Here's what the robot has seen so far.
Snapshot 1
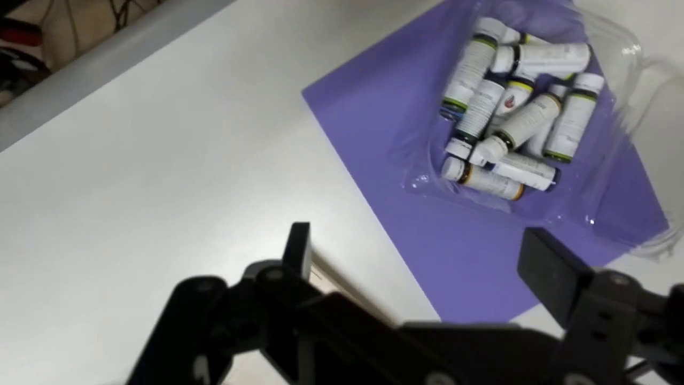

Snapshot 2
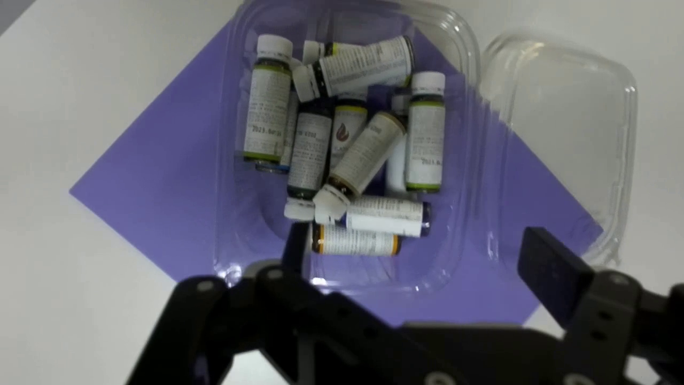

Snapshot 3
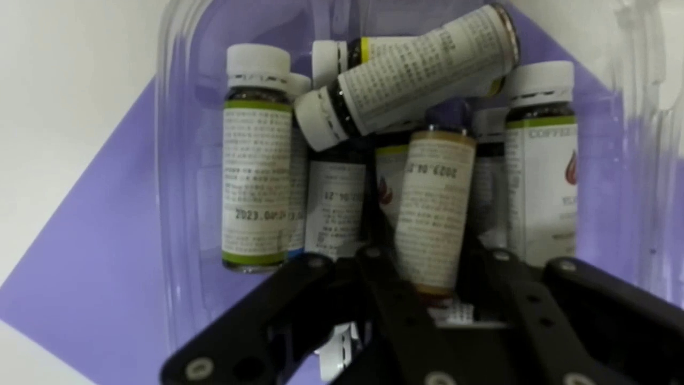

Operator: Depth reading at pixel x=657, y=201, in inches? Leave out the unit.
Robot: 7.4
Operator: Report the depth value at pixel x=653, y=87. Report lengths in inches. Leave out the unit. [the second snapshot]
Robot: 12.7
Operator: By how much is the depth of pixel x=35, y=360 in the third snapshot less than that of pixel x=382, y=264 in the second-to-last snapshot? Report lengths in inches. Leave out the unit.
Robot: 4.8
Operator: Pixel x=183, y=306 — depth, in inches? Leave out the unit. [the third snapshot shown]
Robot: 7.3
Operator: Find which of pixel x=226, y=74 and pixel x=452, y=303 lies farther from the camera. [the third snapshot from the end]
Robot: pixel x=452, y=303
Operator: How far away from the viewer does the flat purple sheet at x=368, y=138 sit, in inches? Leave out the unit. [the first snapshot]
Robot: 15.1
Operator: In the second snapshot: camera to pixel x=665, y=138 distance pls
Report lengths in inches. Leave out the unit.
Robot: 12.9
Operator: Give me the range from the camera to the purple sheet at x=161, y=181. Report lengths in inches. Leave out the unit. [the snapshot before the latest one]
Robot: 10.9
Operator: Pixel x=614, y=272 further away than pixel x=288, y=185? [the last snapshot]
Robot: Yes
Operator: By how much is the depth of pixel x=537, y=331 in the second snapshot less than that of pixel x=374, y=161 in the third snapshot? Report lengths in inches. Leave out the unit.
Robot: 2.7
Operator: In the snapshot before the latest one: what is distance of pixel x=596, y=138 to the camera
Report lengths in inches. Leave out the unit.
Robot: 12.6
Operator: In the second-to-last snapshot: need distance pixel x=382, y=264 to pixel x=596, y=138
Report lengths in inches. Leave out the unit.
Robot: 8.0
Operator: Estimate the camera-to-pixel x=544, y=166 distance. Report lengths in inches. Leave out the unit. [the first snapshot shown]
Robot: 14.0
